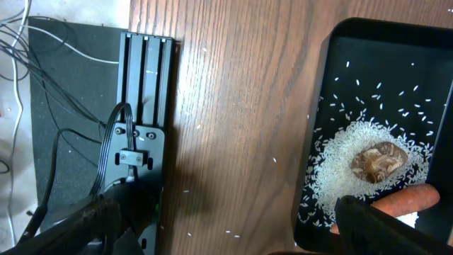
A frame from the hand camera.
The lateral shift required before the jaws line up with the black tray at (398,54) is 202 millimetres right.
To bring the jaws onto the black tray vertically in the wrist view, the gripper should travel 32 millimetres up.
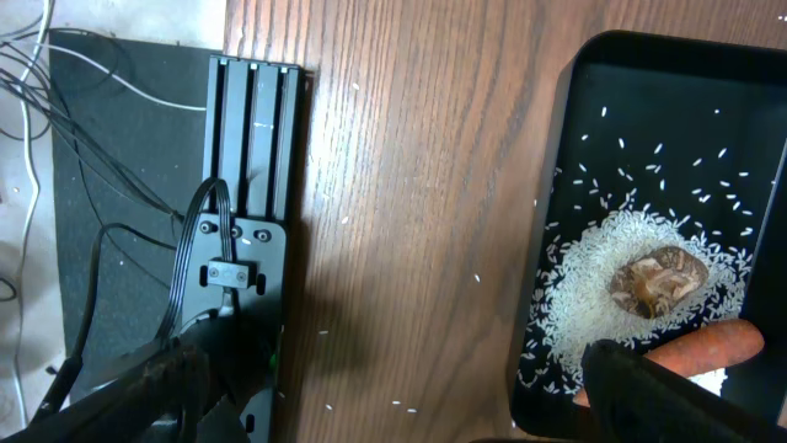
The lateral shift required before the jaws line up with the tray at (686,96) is 198 millimetres right.
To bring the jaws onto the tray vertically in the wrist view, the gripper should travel 30 millimetres up.
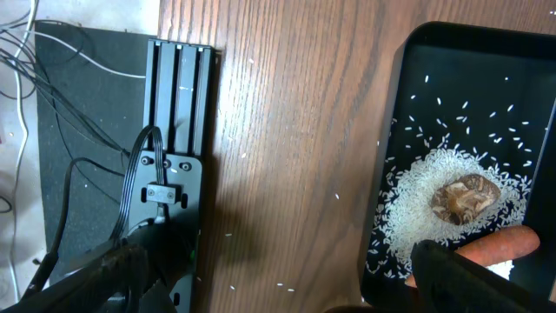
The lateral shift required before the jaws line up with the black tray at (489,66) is 202 millimetres right.
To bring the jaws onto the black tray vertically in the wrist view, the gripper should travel 32 millimetres up.
